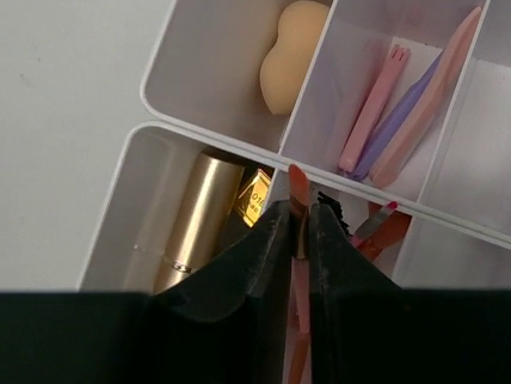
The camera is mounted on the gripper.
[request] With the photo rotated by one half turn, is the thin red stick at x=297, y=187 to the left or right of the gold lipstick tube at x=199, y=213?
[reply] left
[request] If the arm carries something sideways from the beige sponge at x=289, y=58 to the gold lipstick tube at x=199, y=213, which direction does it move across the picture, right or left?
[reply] left
